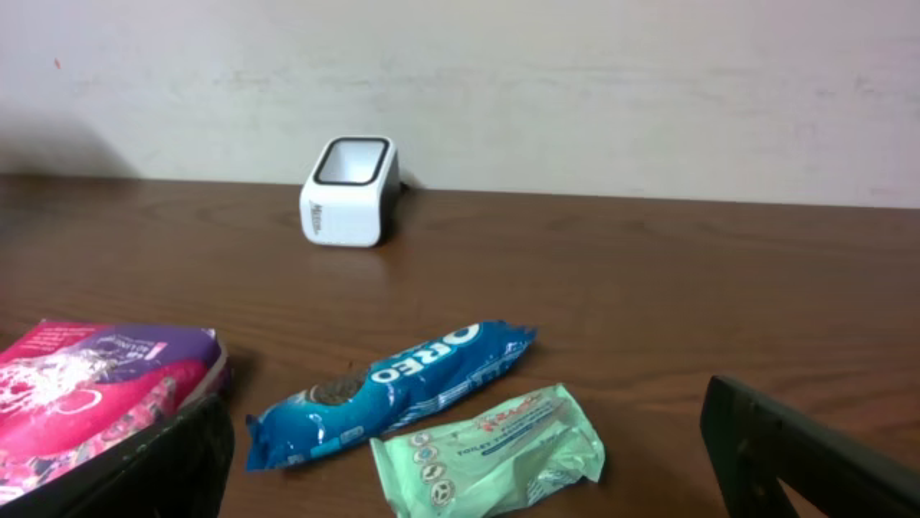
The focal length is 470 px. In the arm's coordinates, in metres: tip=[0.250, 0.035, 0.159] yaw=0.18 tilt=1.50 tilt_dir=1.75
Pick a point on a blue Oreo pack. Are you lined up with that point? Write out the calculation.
Blue Oreo pack: at (413, 383)
Spot straight below the gripper: below the picture
Offset right in the picture: about -0.032 m
Offset up in the picture: about 0.152 m
Picture right, in the arm's axes = (cos(yaw), sin(yaw)) = (cos(0.18), sin(0.18)) = (0.984, 0.179)
Picture up, in the arm's axes = (-sin(yaw), cos(yaw)) = (-0.179, 0.984)
Move = offset right * picture right + offset up * picture up = -0.032 * (0.984, 0.179) + 0.152 * (-0.179, 0.984) = (-0.059, 0.144) m
New position = tip + move = (0.250, 0.035) + (-0.059, 0.144) = (0.191, 0.179) m
Length of the move = sqrt((-0.059)^2 + 0.144^2) = 0.156 m
Lined up (within 0.02 m)? 0.156 >= 0.02, so no
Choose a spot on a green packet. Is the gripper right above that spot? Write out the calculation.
Green packet: at (470, 468)
Spot straight below the gripper: below the picture
Offset right in the picture: about 0.002 m
Offset up in the picture: about 0.090 m
Picture right, in the arm's axes = (cos(yaw), sin(yaw)) = (cos(0.18), sin(0.18)) = (0.984, 0.179)
Picture up, in the arm's axes = (-sin(yaw), cos(yaw)) = (-0.179, 0.984)
Move = offset right * picture right + offset up * picture up = 0.002 * (0.984, 0.179) + 0.090 * (-0.179, 0.984) = (-0.014, 0.089) m
New position = tip + move = (0.250, 0.035) + (-0.014, 0.089) = (0.236, 0.124) m
Length of the move = sqrt((-0.014)^2 + 0.089^2) = 0.090 m
Lined up (within 0.02 m)? 0.090 >= 0.02, so no
